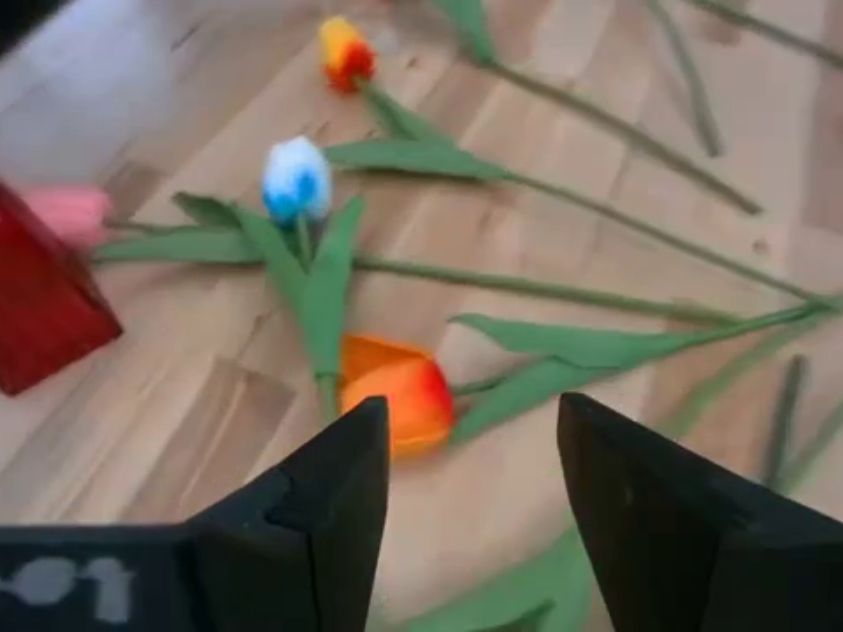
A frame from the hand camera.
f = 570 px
> If the gripper visits the pale blue tulip at (295, 172) and then comes home, is the outward part of the trip rightward as seen from the wrist camera? Return JSON.
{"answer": "no"}
> If a printer prints this photo starting from its bottom edge, which of the pale blue tulip at (295, 172) or the orange tulip at (390, 369) gets printed first? Return JSON.
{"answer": "the orange tulip"}
> If this image were split down the middle into two tiles, which tile would hold the pale blue tulip at (295, 172), left or right? Return JSON.
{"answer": "left"}
